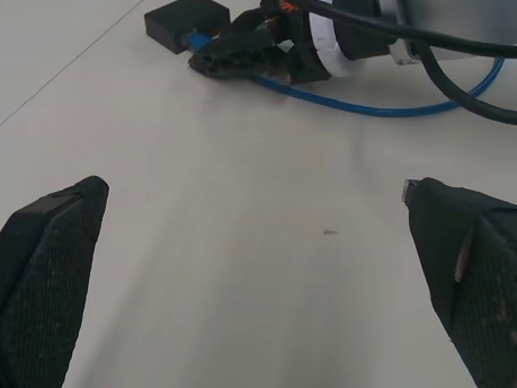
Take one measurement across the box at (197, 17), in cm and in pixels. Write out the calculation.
Real size ≈ 6.3 cm
Opposite edges: (151, 38), (224, 6)
Size in the image = √((224 − 151)² + (38 − 6)²) = 80 px
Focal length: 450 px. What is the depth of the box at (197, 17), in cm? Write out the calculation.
Distance = focal length × real size / size in the image = 450 × 6.3 / 80 = 35.4 cm
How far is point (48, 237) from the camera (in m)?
0.072
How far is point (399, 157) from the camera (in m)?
0.248
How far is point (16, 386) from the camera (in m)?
0.062
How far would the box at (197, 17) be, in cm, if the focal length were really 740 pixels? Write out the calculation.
Distance = focal length × real size / size in the image = 740 × 6.3 / 80 = 58.3 cm
